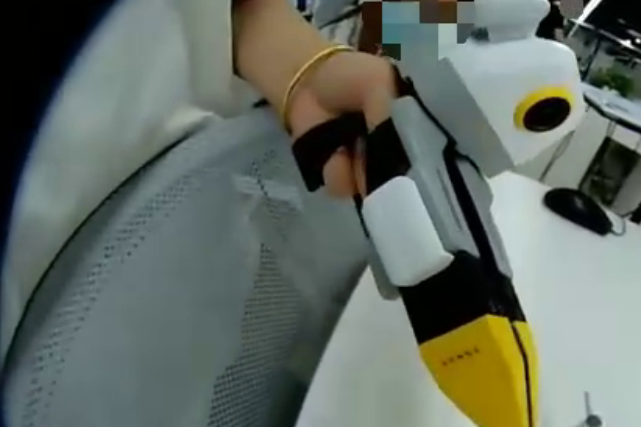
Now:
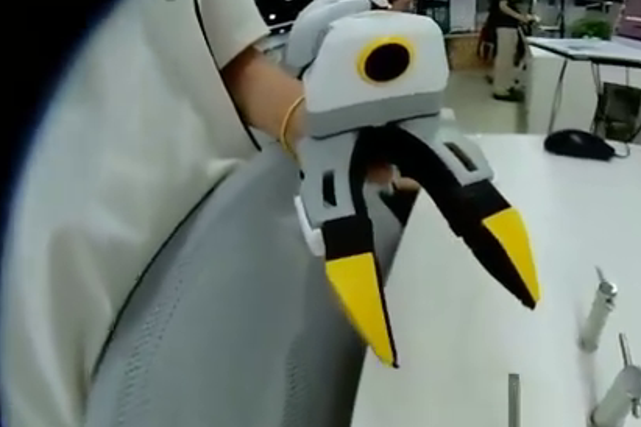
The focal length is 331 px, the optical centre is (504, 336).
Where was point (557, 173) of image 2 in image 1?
[551, 232]
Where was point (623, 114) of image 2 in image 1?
[614, 172]
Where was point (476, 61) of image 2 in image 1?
hidden
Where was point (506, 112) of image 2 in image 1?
hidden
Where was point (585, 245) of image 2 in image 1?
[563, 325]
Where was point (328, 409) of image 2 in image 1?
out of view
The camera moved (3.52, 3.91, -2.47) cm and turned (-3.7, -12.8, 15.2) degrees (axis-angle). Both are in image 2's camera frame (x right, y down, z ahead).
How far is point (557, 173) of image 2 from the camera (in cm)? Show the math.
In image 1: (551, 232)
Lens distortion: too large to triangulate
Estimated depth ≈ 41.2 cm
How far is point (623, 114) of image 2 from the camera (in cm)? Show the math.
In image 1: (614, 172)
Lens distortion: too large to triangulate
Estimated depth ≈ 195.0 cm
